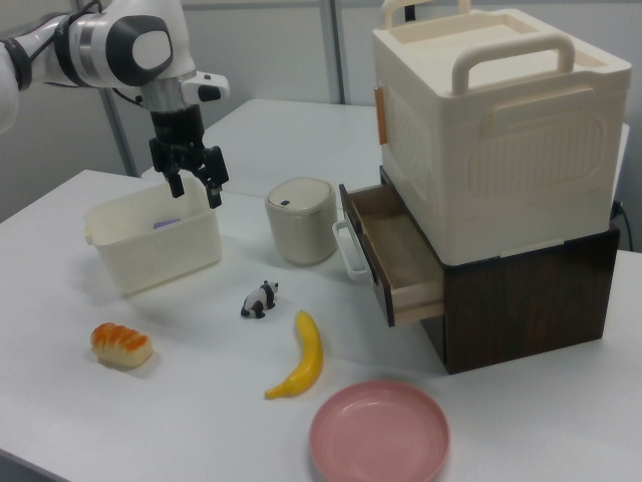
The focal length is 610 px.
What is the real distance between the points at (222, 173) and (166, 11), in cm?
24.8
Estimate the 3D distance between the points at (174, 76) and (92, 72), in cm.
12.0
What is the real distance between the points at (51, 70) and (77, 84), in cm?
3.7
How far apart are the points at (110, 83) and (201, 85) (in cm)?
13.8
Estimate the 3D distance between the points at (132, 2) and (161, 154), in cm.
27.0
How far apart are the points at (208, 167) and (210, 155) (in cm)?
2.0
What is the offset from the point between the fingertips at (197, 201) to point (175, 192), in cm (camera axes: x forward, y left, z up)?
1.4, 4.0, 1.6
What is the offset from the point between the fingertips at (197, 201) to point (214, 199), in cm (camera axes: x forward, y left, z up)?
-4.3, -3.6, 0.0
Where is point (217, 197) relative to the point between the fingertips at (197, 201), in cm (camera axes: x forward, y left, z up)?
-4.3, -4.1, 0.4
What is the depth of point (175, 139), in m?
0.928
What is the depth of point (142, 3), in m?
0.813
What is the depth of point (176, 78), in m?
0.882
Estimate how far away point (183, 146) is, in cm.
95.6
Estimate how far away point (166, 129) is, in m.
0.922
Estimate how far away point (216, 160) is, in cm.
94.3
